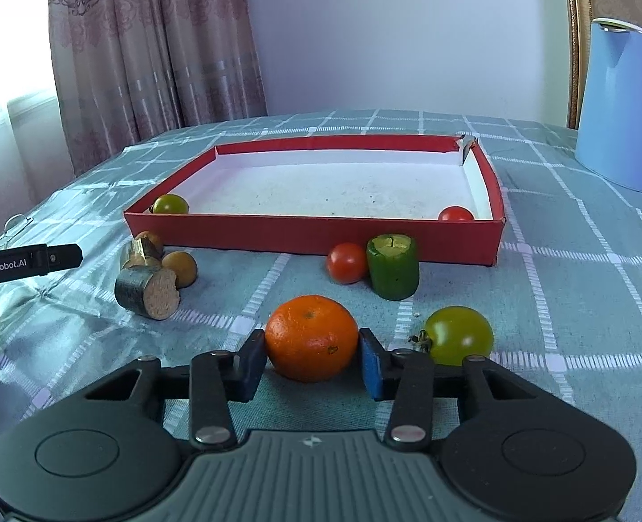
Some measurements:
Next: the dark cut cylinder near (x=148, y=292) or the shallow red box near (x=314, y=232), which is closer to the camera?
the dark cut cylinder
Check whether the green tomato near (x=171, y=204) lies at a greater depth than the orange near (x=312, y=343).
yes
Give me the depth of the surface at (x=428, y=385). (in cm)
about 7.5 centimetres
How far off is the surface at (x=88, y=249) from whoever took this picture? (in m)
about 0.291 metres
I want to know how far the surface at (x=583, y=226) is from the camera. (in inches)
about 9.2 inches
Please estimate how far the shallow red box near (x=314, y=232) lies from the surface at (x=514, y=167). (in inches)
about 11.3 inches
